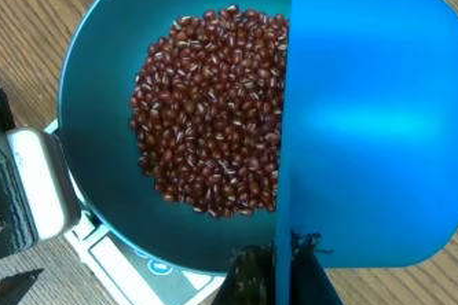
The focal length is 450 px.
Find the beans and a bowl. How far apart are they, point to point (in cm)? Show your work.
Beans: pixel (212, 114), depth ≈ 26.0 cm
Bowl: pixel (105, 46), depth ≈ 23.6 cm
Offset in the image plane ≈ 6.4 cm
Depth offset = 26.0 - 23.6 = 2.4 cm
Total distance = sqrt(offset in the image plane^2 + depth offset^2) = sqrt(6.4^2 + 2.4^2) = 6.8 cm
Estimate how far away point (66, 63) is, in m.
0.212
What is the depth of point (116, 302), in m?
0.302
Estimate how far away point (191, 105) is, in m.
0.259
